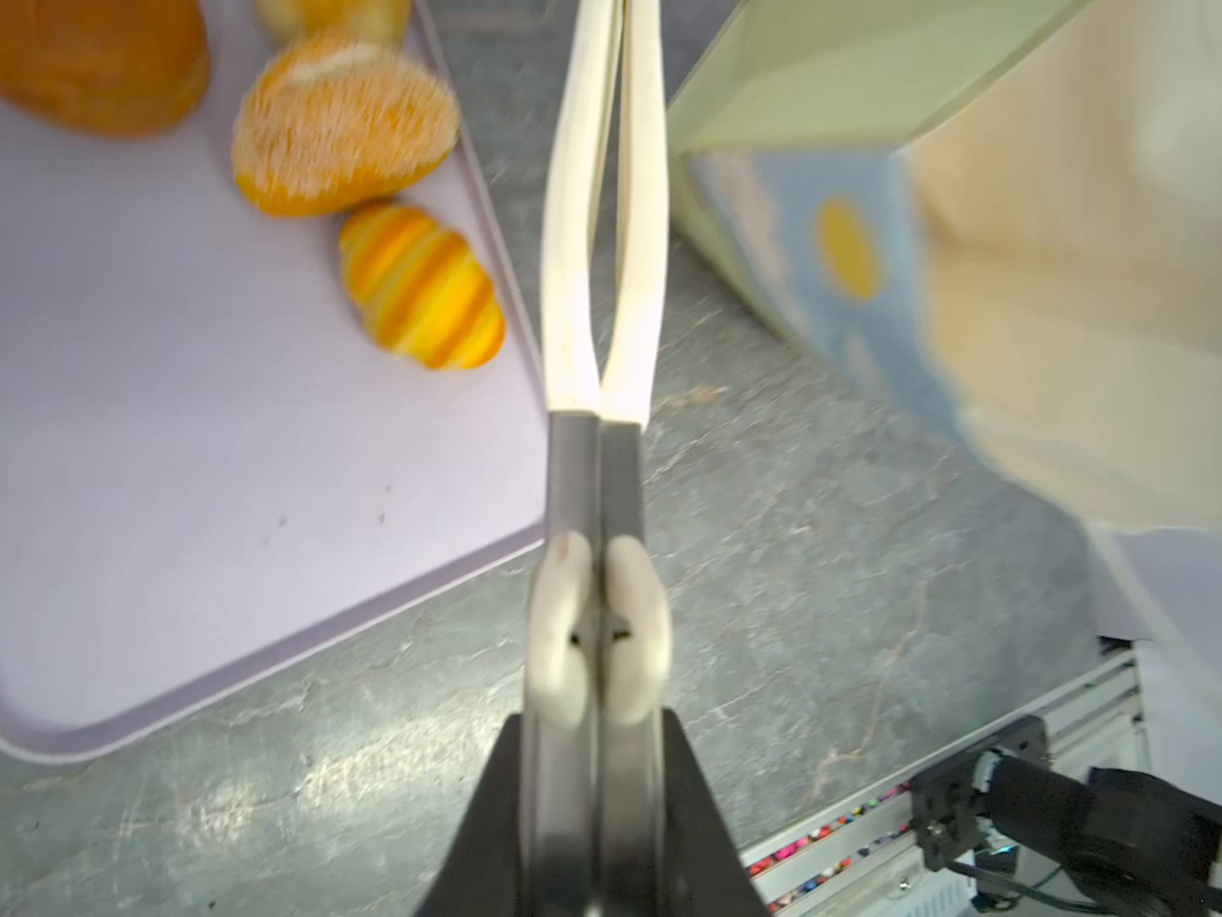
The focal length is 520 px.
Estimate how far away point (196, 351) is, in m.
0.243
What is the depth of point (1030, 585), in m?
0.533
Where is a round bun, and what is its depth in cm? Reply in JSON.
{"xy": [349, 116], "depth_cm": 23.2}
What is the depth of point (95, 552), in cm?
22.3
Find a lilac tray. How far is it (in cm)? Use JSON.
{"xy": [176, 485], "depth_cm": 23.6}
